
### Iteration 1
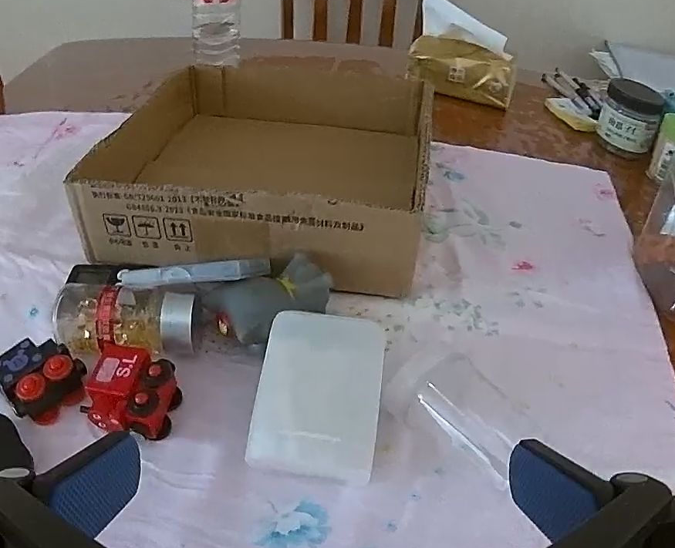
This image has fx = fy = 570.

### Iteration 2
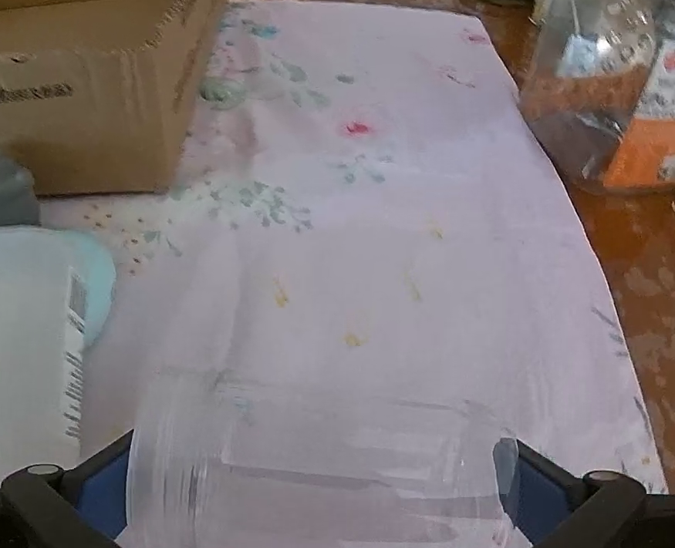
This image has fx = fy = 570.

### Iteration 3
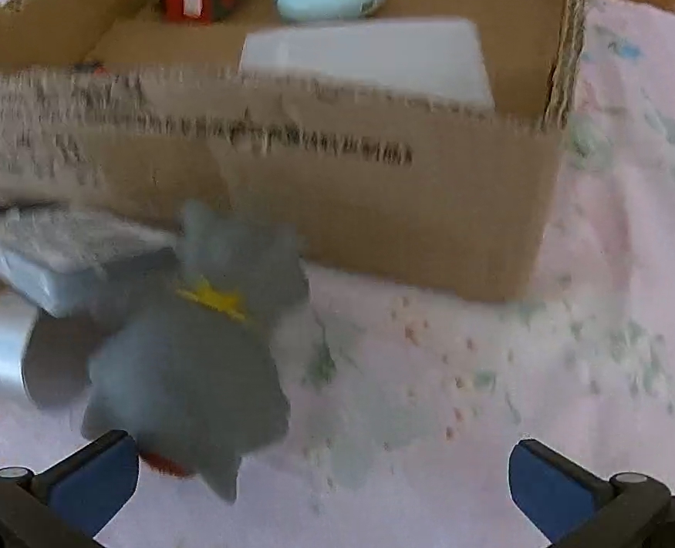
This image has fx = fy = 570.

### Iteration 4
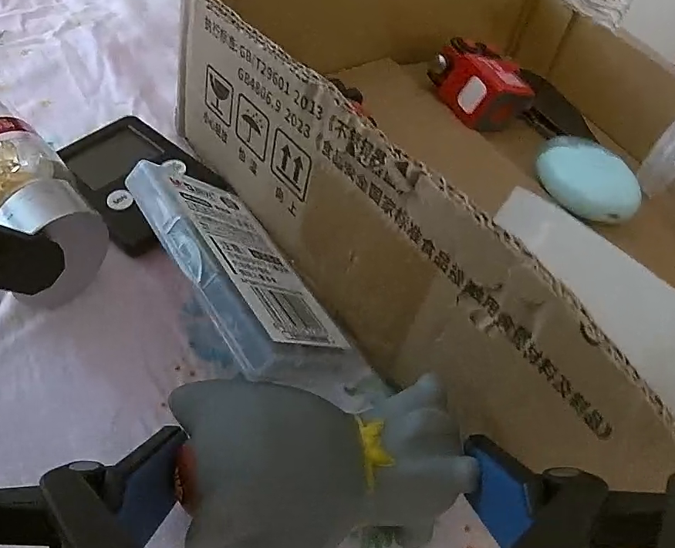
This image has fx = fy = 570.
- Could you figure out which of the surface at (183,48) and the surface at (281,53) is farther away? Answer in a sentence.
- In terms of distance to the camera, between the surface at (183,48) and the surface at (281,53) the larger belongs to the surface at (183,48).
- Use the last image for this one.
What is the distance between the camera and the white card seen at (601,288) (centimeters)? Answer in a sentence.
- Relative to the camera, the white card seen at (601,288) sits at a depth of 16.5 cm.
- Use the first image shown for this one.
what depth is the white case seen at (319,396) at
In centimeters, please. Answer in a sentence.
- The estimated depth of the white case seen at (319,396) from the camera is 28.6 cm.
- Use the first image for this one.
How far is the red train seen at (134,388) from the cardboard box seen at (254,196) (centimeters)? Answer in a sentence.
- Between the red train seen at (134,388) and the cardboard box seen at (254,196), the distance is 14.0 cm.
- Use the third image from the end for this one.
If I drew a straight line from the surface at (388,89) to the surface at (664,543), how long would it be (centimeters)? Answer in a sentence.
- The Euclidean distance from the surface at (388,89) to the surface at (664,543) measures 30.8 cm.
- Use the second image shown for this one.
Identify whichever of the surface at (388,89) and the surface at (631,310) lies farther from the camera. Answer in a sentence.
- Seen from the camera, of the surface at (388,89) and the surface at (631,310) the further one is the surface at (388,89).
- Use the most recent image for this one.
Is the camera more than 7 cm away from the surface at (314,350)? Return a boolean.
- true
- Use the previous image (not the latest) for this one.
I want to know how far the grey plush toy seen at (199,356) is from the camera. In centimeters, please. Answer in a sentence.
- Looking through the camera, the grey plush toy seen at (199,356) is about 13.9 cm away.
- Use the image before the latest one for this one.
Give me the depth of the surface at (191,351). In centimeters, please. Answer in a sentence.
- The surface at (191,351) sits 13.9 cm from the camera.
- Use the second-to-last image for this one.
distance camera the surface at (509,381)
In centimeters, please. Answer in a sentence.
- The surface at (509,381) appears at a camera distance of 17.0 cm.
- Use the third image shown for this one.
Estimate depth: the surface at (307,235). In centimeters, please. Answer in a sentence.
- The surface at (307,235) has a depth from the camera of 18.4 cm.
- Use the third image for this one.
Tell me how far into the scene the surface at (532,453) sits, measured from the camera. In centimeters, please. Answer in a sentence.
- The estimated depth of the surface at (532,453) from the camera is 11.9 cm.
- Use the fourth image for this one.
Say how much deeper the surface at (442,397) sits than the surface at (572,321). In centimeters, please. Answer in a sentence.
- The depth gap between the surface at (572,321) and the farther surface at (442,397) is 2.6 cm.
